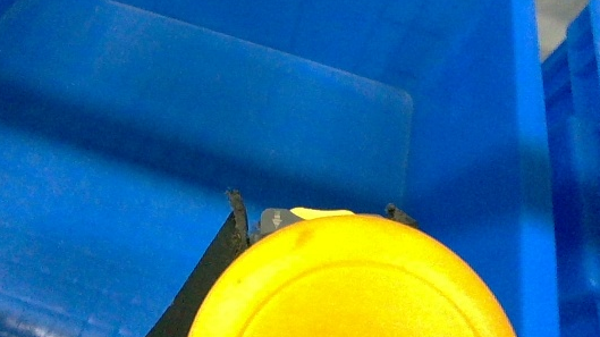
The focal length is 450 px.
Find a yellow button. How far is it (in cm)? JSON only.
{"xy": [353, 311], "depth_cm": 6.0}
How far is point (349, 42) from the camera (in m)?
0.399
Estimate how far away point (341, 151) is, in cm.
39.2
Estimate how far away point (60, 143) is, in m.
0.366
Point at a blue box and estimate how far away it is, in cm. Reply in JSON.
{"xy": [127, 126], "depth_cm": 38.1}
